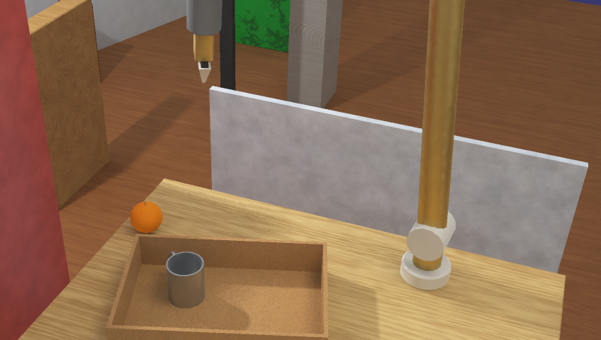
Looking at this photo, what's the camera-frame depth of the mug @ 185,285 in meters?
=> 1.45 m
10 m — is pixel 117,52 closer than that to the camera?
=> yes
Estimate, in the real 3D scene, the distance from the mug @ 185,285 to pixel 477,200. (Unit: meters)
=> 0.81 m
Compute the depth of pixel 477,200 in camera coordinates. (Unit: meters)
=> 1.92 m
